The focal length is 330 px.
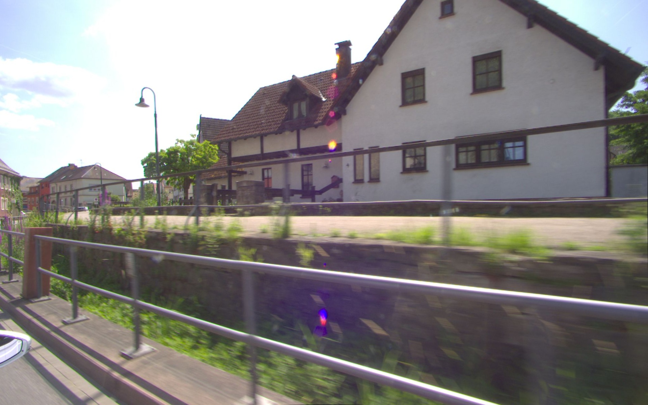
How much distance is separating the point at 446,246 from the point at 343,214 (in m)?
6.24

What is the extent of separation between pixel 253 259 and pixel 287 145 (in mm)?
13077

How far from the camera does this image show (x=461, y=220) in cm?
635

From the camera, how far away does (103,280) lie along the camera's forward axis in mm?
7038

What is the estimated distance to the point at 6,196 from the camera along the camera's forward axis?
5198 centimetres

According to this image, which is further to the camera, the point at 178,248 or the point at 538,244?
the point at 178,248

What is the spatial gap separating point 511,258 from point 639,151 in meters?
32.6

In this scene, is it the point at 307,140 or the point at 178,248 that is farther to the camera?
the point at 307,140

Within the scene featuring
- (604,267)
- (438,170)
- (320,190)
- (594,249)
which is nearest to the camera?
(604,267)

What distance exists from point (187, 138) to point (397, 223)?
25.4m

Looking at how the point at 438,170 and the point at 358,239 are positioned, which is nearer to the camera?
the point at 358,239

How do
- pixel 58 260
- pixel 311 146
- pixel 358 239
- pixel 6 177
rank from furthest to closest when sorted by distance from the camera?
pixel 6 177
pixel 311 146
pixel 58 260
pixel 358 239

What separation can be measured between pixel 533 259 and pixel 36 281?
701 centimetres

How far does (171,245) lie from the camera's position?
5.44 m

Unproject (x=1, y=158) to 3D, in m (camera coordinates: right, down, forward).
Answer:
(-56.26, -8.44, 57.76)

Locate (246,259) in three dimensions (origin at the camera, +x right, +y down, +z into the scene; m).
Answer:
(-0.99, 0.63, 4.24)

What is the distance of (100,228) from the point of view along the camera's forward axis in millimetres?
7294

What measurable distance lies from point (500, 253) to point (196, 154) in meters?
30.9

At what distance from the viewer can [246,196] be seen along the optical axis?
10.9 metres

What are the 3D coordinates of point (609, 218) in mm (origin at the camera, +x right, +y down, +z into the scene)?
(5384, 178, 6259)

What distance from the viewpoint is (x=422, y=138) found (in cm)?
1288

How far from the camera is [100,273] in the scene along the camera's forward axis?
7.28m

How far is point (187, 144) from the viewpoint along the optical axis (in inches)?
1022
